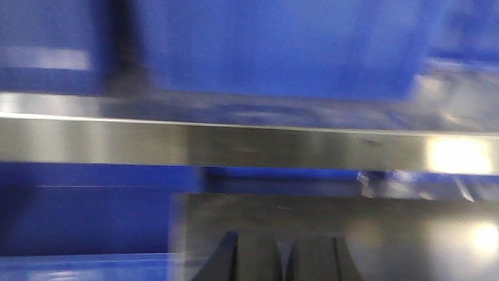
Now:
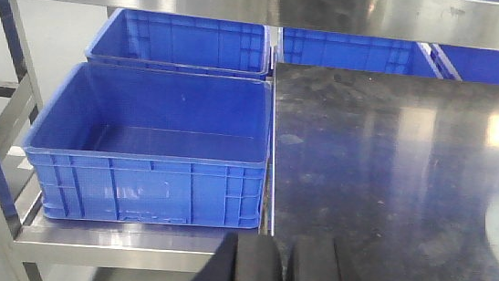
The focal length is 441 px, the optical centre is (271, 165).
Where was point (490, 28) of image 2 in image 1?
[408, 154]
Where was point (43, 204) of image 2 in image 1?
out of view
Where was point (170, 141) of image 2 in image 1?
[91, 200]
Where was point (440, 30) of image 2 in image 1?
[358, 159]
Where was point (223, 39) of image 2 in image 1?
hidden
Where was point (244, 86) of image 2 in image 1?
hidden
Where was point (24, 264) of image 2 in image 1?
out of view
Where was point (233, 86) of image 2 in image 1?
hidden
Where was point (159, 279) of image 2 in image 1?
out of view
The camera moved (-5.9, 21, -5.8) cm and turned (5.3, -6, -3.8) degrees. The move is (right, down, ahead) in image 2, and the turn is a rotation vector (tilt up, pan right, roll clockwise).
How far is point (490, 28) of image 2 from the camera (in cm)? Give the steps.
Same point in image 1: (408, 154)
Lens distortion: small
With the camera's turn undone = (408, 154) rotated by (-5.3, 6, 3.8) degrees = (460, 206)
Shift in y = 206 − 28 = 178 px
Pixels from centre = 206 − 165 = 41 px
Depth = (focal length × move down − pixels from centre × move ahead) ÷ shift = (441 × 21 − 41 × (-5.8)) ÷ 178 = (9261 − (-237.8)) ÷ 178 = 9498.8 ÷ 178 = 53.4 cm
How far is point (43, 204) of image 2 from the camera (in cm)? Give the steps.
Same point in image 1: out of view, so can't triangulate
Estimated depth ≈ 85.1 cm
